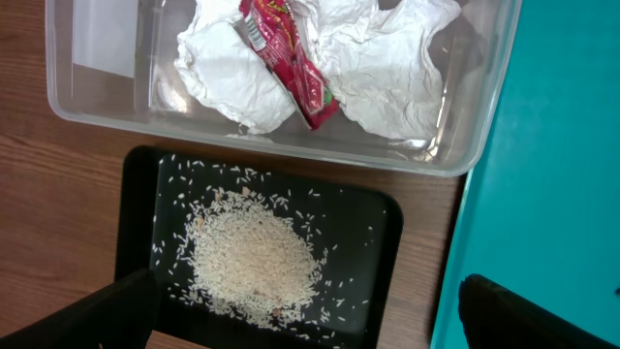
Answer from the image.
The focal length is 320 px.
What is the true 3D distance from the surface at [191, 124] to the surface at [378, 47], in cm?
19.9 cm.
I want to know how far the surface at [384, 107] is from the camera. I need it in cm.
27.1 cm.
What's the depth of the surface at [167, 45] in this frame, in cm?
32.2 cm.
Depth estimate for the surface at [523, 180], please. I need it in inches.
10.6 in.
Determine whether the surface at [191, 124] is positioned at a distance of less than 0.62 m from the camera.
Yes.
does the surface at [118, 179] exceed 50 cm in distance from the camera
No.
